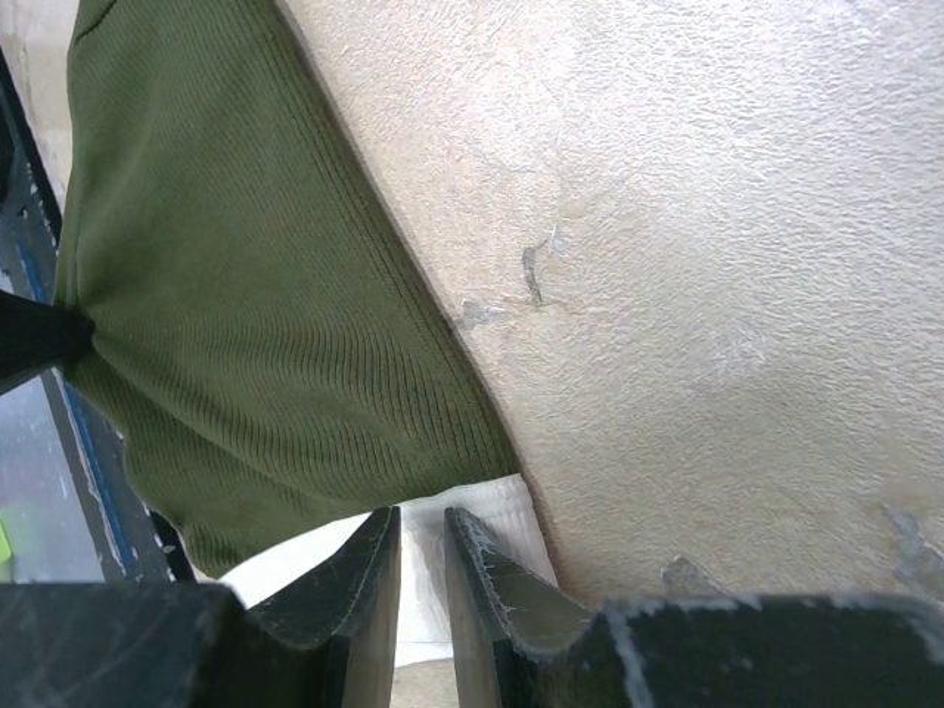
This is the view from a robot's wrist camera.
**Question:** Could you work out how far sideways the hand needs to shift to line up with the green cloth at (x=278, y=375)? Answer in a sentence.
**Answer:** Relative to the jaws, the side-to-side position of the green cloth is 4.0 centimeters left.

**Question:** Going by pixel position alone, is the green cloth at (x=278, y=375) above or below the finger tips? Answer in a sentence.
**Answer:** The green cloth at (x=278, y=375) appears above the finger tips in the frame.

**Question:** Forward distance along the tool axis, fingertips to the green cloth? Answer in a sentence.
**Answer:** In the gripper's forward direction, the gap from the tips to the green cloth measures 4.8 centimeters.

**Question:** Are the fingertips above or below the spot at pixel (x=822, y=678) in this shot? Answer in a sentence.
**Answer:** In the shot, the fingertips are above the spot at pixel (x=822, y=678).

